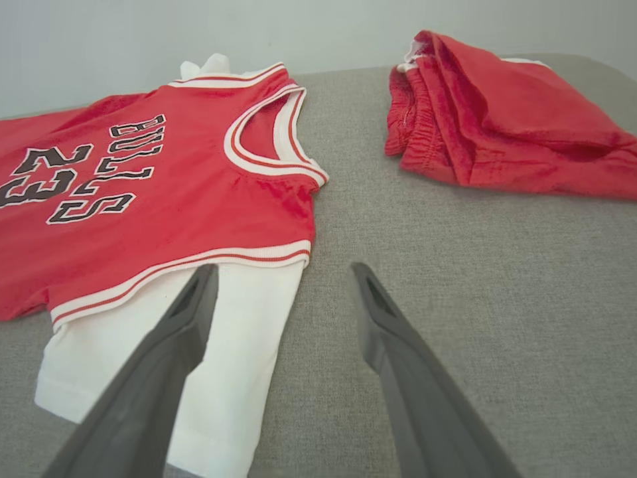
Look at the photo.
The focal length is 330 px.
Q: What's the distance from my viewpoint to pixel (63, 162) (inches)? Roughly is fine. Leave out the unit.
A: 11
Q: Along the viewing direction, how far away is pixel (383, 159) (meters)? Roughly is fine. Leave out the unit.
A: 0.26
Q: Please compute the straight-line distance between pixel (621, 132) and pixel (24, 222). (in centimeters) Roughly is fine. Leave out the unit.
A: 44
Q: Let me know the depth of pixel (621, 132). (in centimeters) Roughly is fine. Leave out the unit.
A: 22
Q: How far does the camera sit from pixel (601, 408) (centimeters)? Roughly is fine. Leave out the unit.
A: 16
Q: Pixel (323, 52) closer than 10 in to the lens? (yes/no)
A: No
